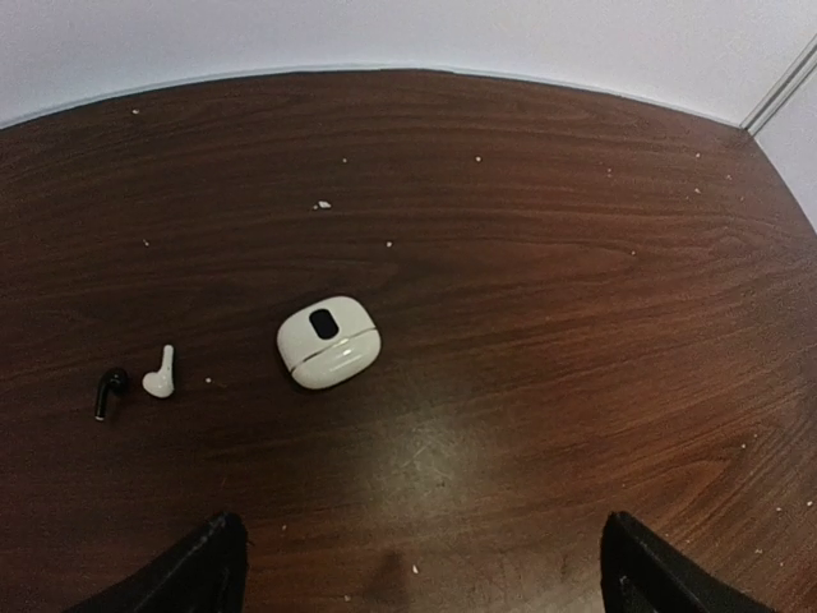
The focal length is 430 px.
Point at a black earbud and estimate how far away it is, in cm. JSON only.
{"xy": [115, 382], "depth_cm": 19.5}
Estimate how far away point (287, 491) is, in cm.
20.4
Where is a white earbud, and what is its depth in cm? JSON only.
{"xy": [157, 383], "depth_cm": 20.2}
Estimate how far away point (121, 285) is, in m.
0.231
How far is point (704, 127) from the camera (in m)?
0.505
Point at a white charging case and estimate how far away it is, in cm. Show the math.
Position in the image: (329, 339)
Edges: (285, 364), (371, 320)
Size in pixels = sqrt((371 - 285)**2 + (364 - 320)**2) = 97 px
Real size ~ 5.2 cm
Distance from the camera = focal length * real size / size in pixels = 430 * 5.2 / 97 = 23.1 cm
